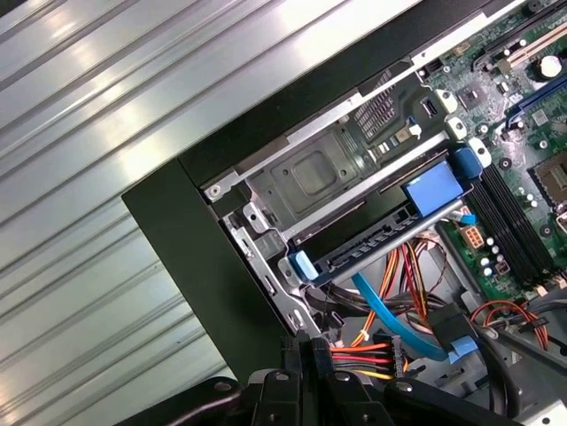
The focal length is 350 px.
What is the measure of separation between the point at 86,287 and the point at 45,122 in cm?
17.0

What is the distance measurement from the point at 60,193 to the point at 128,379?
0.655 ft

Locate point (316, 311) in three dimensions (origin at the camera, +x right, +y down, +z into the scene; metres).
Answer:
(0.027, 0.076, 0.286)

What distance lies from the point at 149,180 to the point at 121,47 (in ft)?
0.813

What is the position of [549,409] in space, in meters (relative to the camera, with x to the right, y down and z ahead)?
(0.142, 0.103, 0.186)

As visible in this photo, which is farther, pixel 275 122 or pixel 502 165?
pixel 502 165

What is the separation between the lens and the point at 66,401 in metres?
0.352

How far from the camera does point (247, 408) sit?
97 mm

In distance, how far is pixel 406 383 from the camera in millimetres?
102

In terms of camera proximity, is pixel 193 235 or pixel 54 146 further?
pixel 54 146

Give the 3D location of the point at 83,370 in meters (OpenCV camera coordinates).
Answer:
(-0.203, 0.155, 0.352)

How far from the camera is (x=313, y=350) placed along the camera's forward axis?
0.134 metres

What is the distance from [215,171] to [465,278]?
0.912 ft

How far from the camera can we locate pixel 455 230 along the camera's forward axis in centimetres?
32.9

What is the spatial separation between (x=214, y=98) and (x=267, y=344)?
0.258m

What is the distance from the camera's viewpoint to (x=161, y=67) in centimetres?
34.8

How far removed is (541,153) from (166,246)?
346 mm

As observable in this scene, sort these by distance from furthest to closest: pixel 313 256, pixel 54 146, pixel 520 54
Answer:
pixel 54 146 > pixel 520 54 > pixel 313 256

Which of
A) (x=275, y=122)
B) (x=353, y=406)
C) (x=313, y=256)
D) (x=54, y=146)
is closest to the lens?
(x=353, y=406)

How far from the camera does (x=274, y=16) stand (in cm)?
34.6

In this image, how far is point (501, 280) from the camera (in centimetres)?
32.9

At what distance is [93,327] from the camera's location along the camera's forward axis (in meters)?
0.352

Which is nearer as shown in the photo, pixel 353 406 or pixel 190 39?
pixel 353 406
